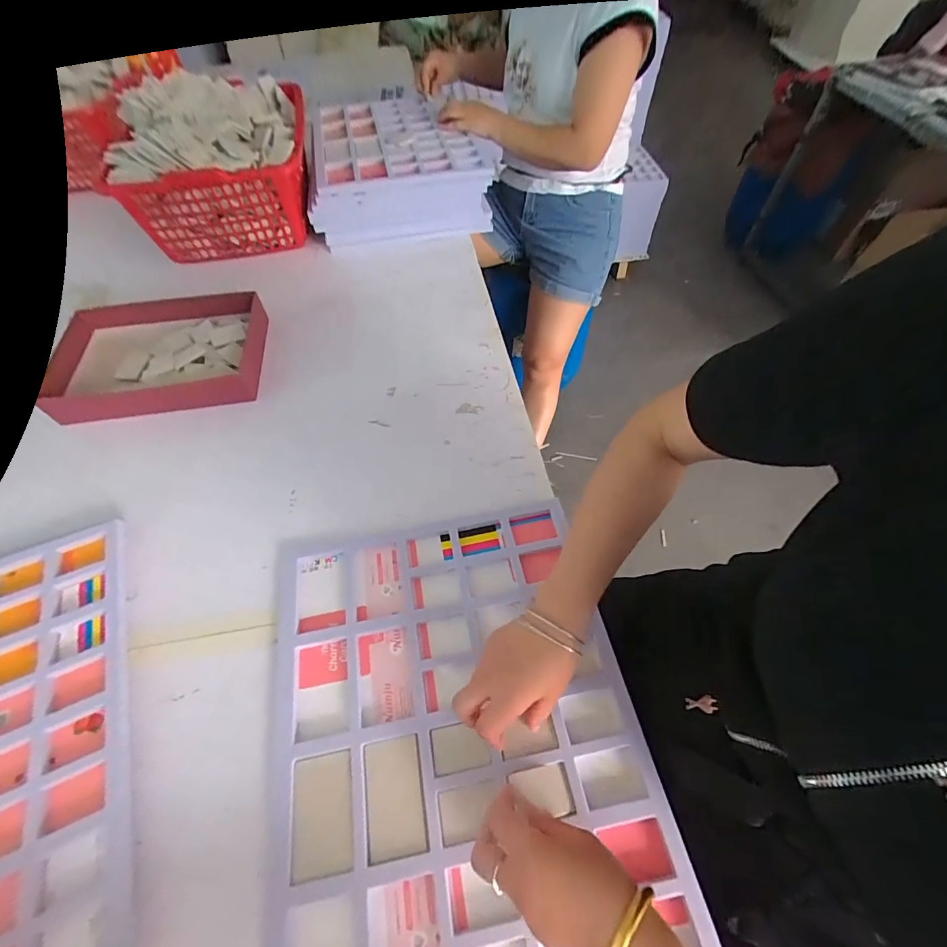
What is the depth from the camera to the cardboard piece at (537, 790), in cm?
38.7
